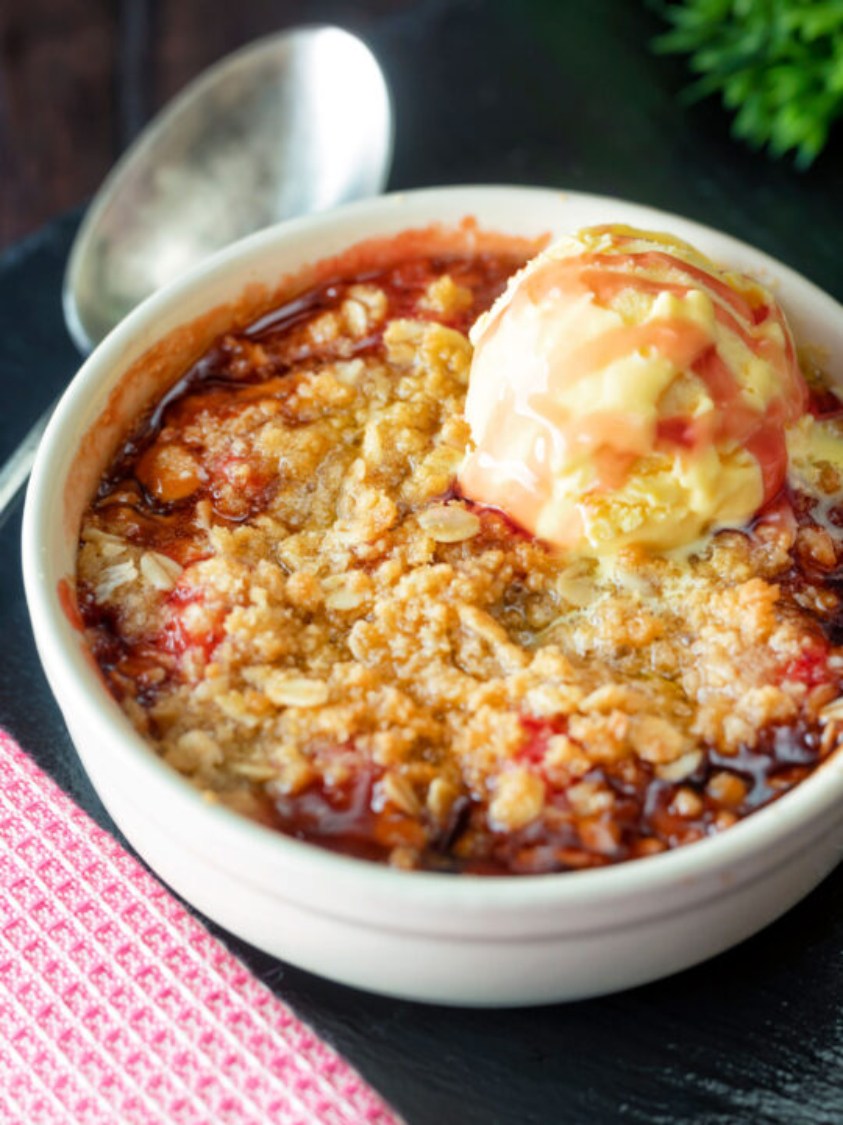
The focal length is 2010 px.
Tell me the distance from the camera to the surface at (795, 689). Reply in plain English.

25.7 centimetres.

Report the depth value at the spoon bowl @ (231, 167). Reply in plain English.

Close to 35.9 centimetres.

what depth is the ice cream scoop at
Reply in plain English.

I'd estimate 26.5 centimetres.

